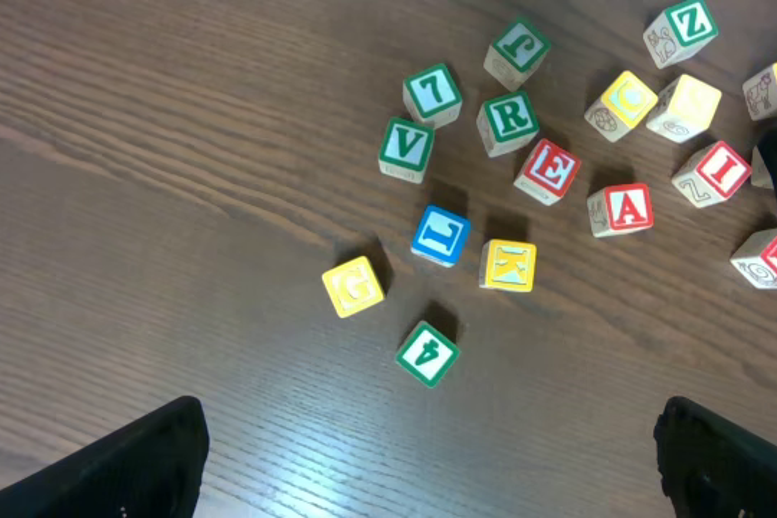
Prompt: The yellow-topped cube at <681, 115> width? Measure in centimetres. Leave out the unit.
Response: 3.6

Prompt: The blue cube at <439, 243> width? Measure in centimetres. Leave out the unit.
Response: 3.0

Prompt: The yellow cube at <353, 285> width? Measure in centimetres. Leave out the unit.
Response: 3.0

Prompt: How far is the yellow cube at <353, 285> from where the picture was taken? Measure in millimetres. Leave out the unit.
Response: 289

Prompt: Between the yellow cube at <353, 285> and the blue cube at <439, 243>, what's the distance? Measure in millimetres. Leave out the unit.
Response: 59

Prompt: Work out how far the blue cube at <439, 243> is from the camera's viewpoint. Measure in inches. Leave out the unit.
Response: 11.5

